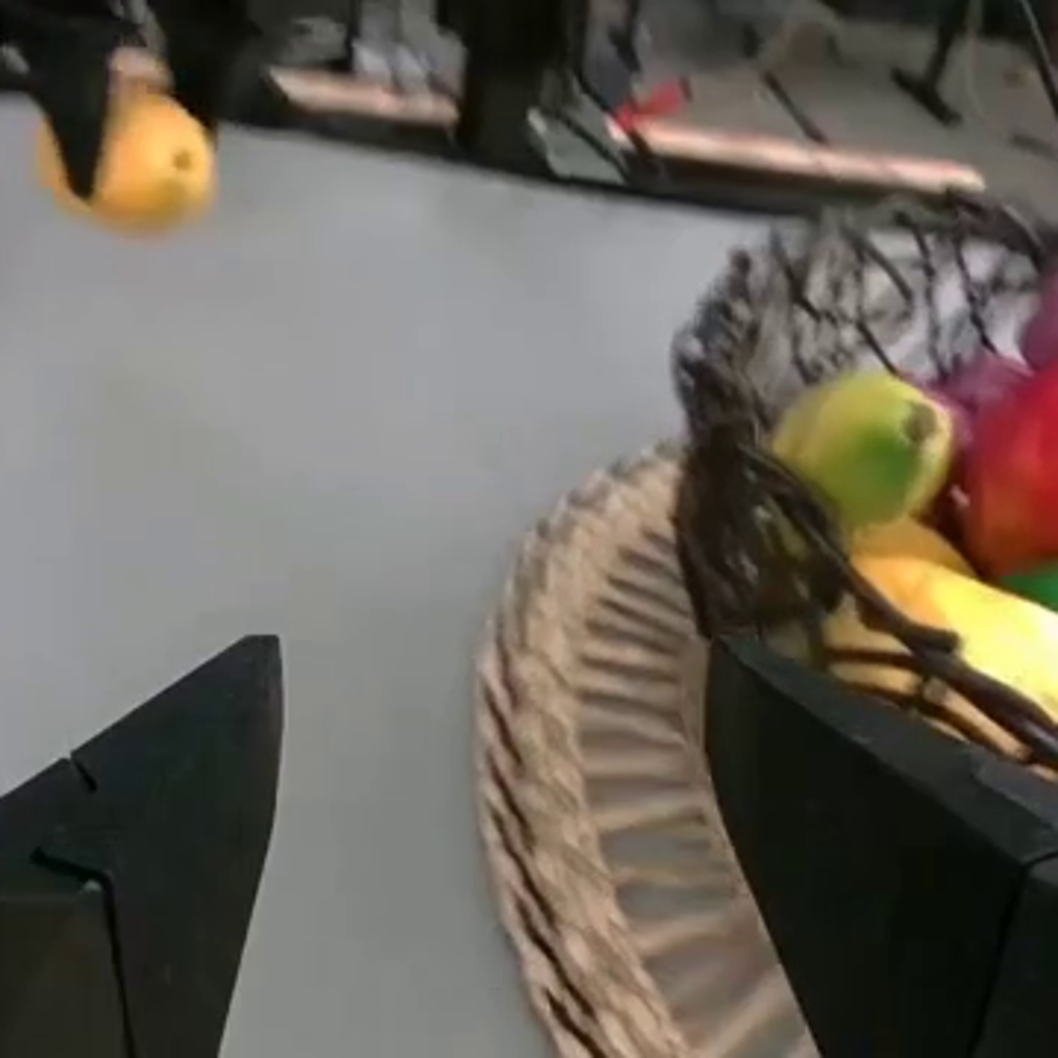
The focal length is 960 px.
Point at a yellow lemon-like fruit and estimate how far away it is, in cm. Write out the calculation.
Position in the image: (151, 195)
Edge pixels: (57, 199), (207, 132)
Size in the image = sqrt((207 - 57)^2 + (199 - 132)^2) = 164 px
Physical size: about 6.9 cm
Depth = focal length * physical size / size in the image = 960 * 6.9 / 164 = 40.4 cm
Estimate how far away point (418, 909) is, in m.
0.241
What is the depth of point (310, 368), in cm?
42.2
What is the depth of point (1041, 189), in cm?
314.3
